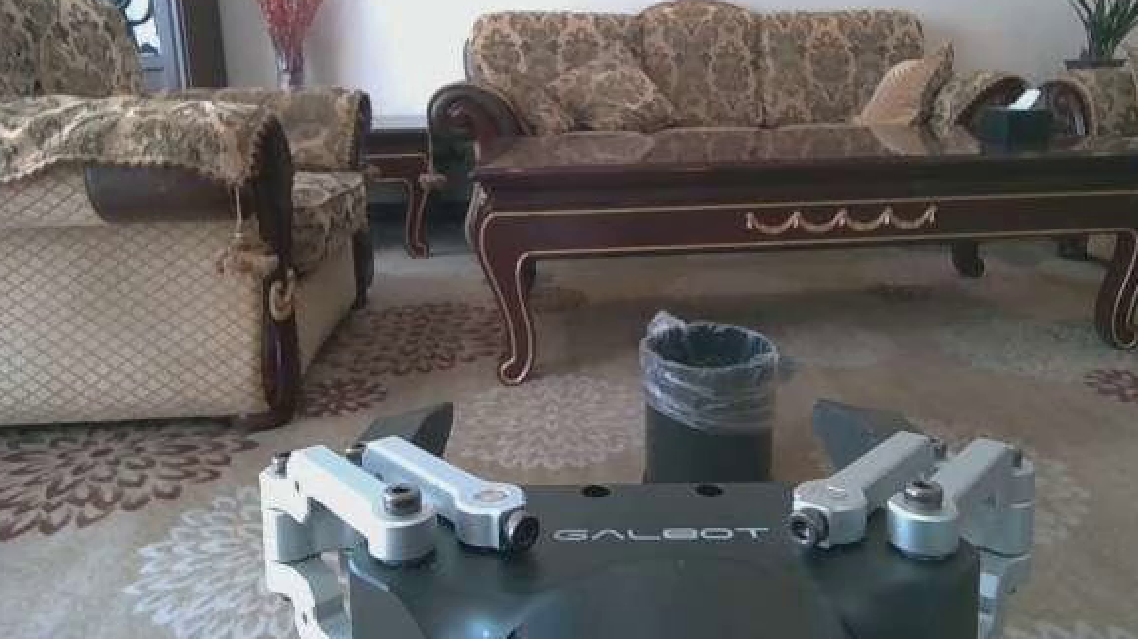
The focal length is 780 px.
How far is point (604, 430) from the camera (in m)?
1.587
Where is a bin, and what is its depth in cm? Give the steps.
Location: (711, 394)
Opposite edges: (644, 396), (774, 396)
Size in pixels = 774 - 644 = 130 px
Physical size ≈ 20.9 cm
Distance = focal length * physical size / size in pixels = 780 * 20.9 / 130 = 125.4 cm
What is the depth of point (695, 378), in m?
1.211
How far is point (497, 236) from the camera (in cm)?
174.3
